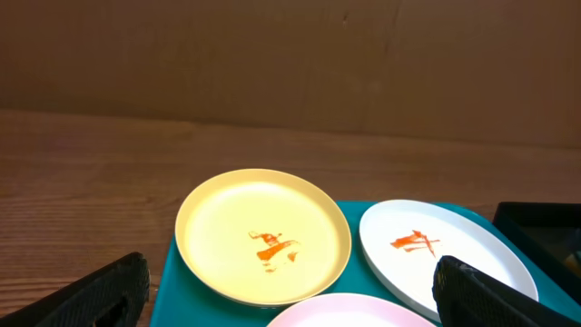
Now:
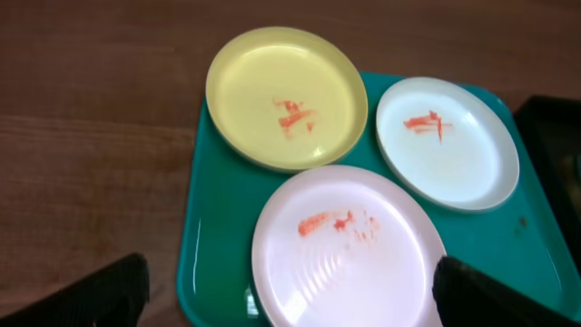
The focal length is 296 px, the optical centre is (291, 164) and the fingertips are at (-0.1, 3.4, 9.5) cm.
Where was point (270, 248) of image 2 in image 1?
out of view
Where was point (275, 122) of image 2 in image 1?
[253, 255]
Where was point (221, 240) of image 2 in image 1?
out of view
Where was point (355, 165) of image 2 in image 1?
[350, 292]
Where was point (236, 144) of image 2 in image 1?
[211, 284]
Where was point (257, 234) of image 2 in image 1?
out of view
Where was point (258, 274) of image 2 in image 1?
out of view
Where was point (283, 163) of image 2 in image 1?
[267, 299]
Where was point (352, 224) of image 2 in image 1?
out of view
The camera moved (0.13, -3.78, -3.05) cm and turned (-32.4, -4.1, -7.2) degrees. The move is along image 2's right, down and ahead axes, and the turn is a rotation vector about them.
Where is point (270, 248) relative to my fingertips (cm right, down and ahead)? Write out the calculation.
Same point in image 1: out of view, so can't triangulate
Depth by eye: about 27.2 cm
Right of the camera = (x - centre x) * depth / focal length = (270 - 291) * 27.2 / 296 = -1.9 cm
Down from the camera = (y - centre y) * depth / focal length = (248 - 164) * 27.2 / 296 = 7.7 cm
Offset = (right, down, depth) - fingertips = (-1.9, 7.7, 27.2) - (-0.1, 3.4, 9.5) = (-1.8, 4.3, 17.7) cm
Would closing now pinch that exact spot? no
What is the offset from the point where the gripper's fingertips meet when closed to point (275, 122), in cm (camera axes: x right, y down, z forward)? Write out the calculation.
Same point in image 1: (253, 255)
Lens distortion: small
Corrected for the turn = (253, 255) rotated by (32.4, 4.1, 7.2) degrees = (275, 79)
Parallax in y = 79 - 122 = -43 px
Pixels from centre = 79 - 164 = -85 px
Depth = (focal length * move down - pixels from centre * move ahead) / parallax = (296 * (-3.78) - (-85) * (-3.05)) / (-43) = (-1118.88 - 259.25) / (-43) = -1378.13 / (-43) = 32.0 cm
Right of the camera = (x - centre x) * depth / focal length = (275 - 291) * 32.0 / 296 = -1.7 cm
Down from the camera = (y - centre y) * depth / focal length = (122 - 164) * 32.0 / 296 = -4.5 cm
Offset = (right, down, depth) - fingertips = (-1.7, -4.5, 32.0) - (-0.1, 3.4, 9.5) = (-1.6, -7.9, 22.5) cm
Would closing now pinch that exact spot? no
